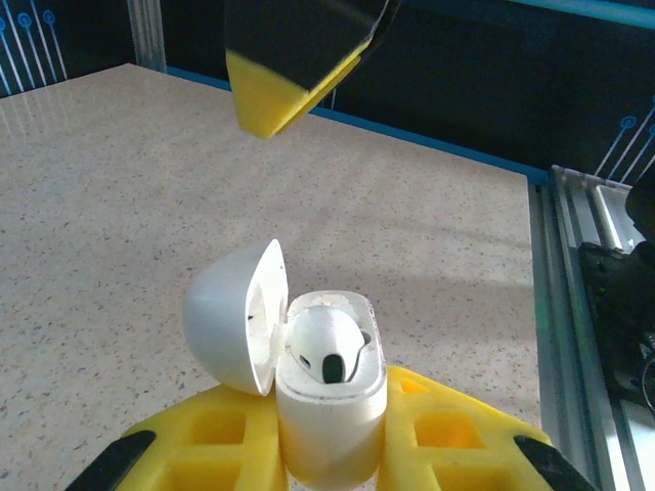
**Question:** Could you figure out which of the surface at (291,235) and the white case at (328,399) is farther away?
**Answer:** the surface at (291,235)

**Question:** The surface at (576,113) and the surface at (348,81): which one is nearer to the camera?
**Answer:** the surface at (576,113)

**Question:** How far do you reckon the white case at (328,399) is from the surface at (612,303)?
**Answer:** ~38.5 cm

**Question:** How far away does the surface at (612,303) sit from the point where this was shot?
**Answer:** ~35.0 cm

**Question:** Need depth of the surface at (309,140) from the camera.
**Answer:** ~56.4 cm

